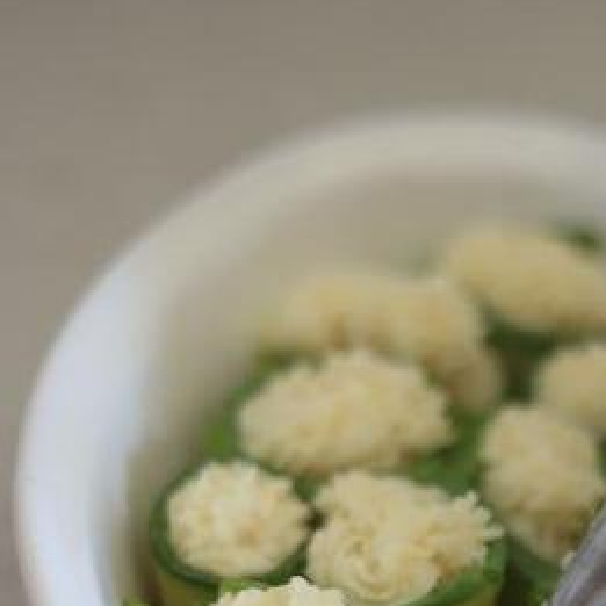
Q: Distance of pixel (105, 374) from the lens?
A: Depth: 52.8 centimetres.
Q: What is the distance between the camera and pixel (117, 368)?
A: Pixel (117, 368) sits about 53.2 centimetres away.
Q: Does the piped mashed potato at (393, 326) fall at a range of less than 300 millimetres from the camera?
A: no
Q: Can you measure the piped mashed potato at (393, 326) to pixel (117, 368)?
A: Approximately 5.8 centimetres.
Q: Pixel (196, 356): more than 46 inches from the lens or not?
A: no
